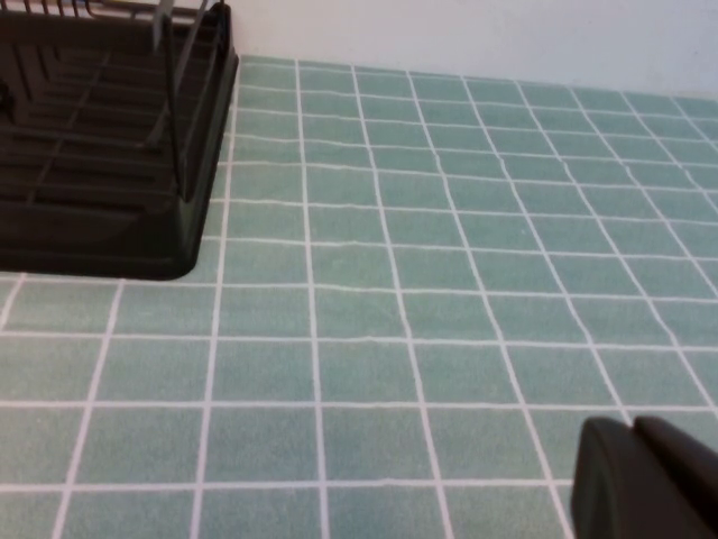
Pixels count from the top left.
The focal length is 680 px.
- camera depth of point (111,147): 427 mm
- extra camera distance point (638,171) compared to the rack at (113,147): 112 mm
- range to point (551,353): 372 mm
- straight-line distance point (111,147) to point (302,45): 239 mm
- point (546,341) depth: 378 mm
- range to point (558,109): 601 mm
